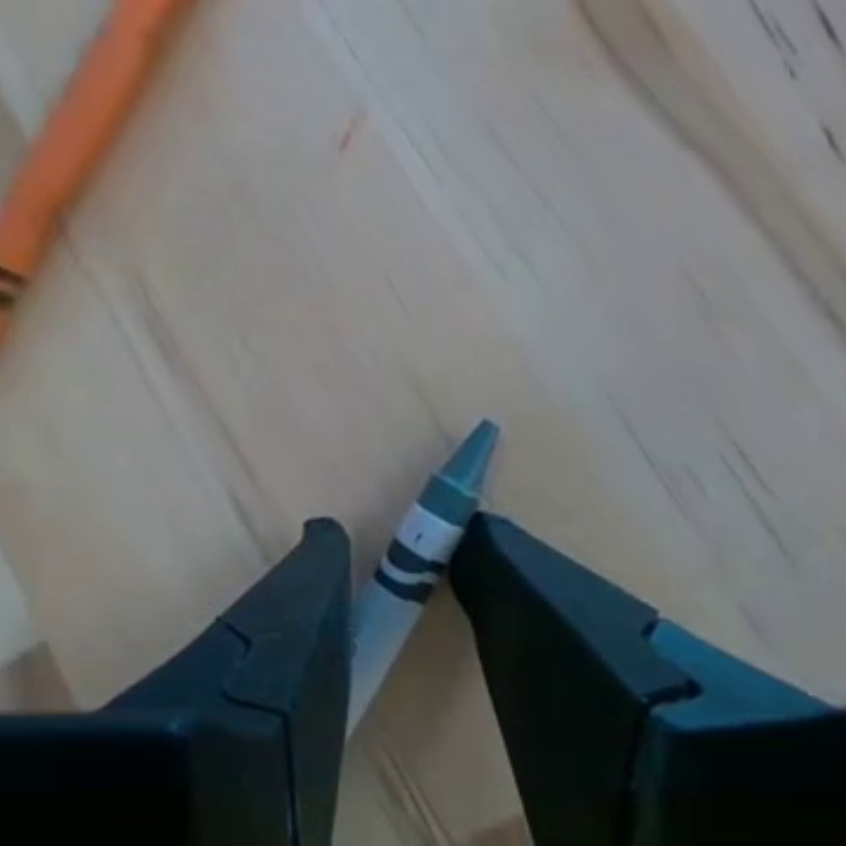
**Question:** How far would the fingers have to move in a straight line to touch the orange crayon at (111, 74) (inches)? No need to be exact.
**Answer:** approx 3 inches

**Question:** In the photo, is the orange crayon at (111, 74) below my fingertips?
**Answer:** no

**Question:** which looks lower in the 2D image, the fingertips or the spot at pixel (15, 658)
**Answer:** the spot at pixel (15, 658)

